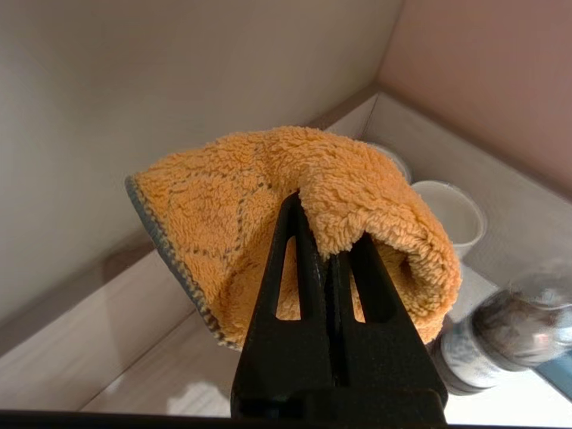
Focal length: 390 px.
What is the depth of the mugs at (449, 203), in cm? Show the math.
Physical size ≈ 8.2 cm
Edges: (434, 180), (476, 243)
Size in pixels = √((476 - 434)² + (243 - 180)²) = 76 px
Distance from the camera = focal length × physical size / size in pixels = 390 × 8.2 / 76 = 42.1 cm
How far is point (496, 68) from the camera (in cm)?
36.0
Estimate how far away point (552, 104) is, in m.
0.350
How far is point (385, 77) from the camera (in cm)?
43.6
